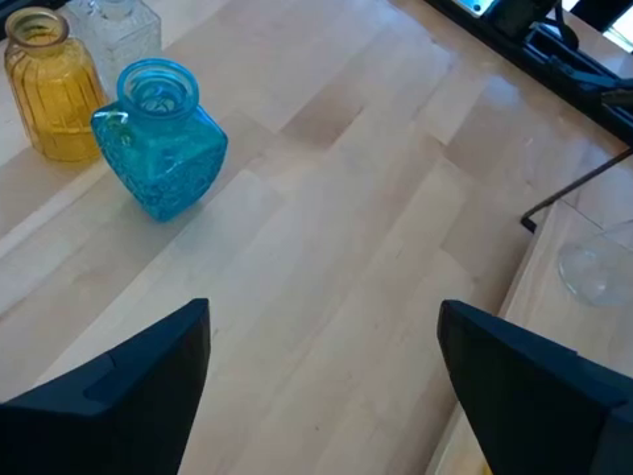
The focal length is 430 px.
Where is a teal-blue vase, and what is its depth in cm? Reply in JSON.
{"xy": [162, 140], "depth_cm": 26.5}
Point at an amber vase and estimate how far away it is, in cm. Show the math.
Position in the image: (57, 87)
Opposite edges: (14, 97), (95, 71)
Span in pixels = sqrt((95 - 14)^2 + (97 - 71)^2) = 85 px
Real span ≈ 5.7 cm
Distance = focal length * real span / span in pixels = 430 * 5.7 / 85 = 28.8 cm
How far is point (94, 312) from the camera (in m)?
0.31
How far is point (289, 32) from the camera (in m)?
0.47
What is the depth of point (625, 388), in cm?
6.3
